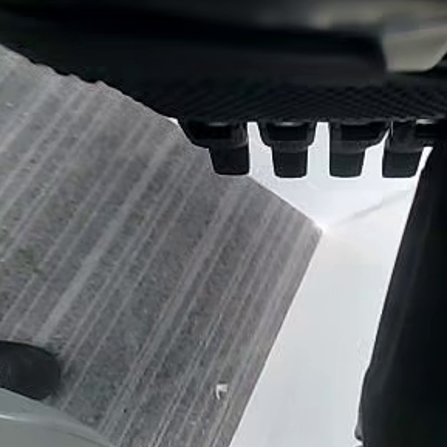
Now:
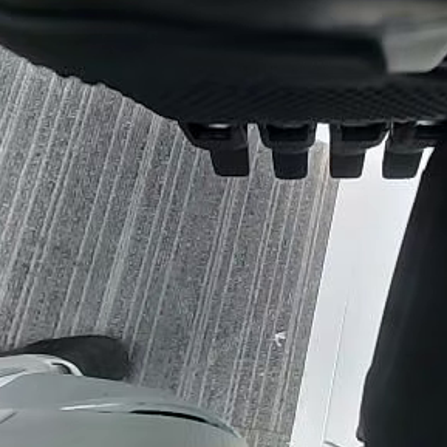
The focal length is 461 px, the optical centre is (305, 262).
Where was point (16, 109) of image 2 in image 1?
[26, 116]
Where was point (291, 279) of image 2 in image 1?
[245, 335]
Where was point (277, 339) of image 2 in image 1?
[218, 391]
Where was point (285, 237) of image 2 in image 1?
[250, 292]
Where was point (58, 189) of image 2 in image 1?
[42, 197]
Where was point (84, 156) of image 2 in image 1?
[77, 174]
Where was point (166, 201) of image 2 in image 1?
[143, 233]
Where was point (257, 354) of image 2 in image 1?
[193, 402]
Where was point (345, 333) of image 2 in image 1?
[286, 398]
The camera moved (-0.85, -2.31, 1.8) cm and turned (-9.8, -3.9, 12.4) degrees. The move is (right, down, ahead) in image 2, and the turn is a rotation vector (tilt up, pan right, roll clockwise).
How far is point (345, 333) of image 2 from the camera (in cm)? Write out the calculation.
Match in image 1: (286, 398)
Lens distortion: small
Without the rotation = (286, 398) rotated by (9.8, 3.9, -12.4) degrees = (338, 314)
Disparity in y = 314 - 333 = -19 px
Pixels from centre = 314 - 262 = 52 px
Depth = (focal length × move down - pixels from centre × move ahead) / disparity = (461 × (-2.31) - 52 × 1.8) / (-19) = (-1064.91 - 93.6) / (-19) = -1158.51 / (-19) = 61.0 cm
